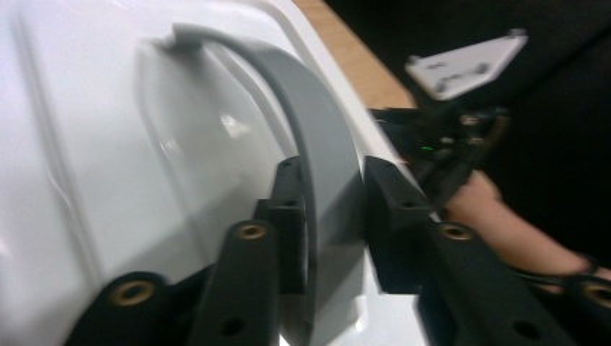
Input: Depth to pixel (372, 36), please. Answer in centimetres. Roughly is fine.
Output: 120
Input: what is distance of pixel (448, 124) to the camera
Answer in centimetres. Roughly is fine.
Output: 22
Input: How far off is pixel (170, 160) from whoever took this picture (centimetres)? Roughly is fine.
Output: 15
Input: What's the depth of pixel (203, 55) in this frame (centimetres)? Roughly is fine.
Output: 20
Input: What's the depth to pixel (532, 39) (centimetres)? Roughly is fine.
Output: 96
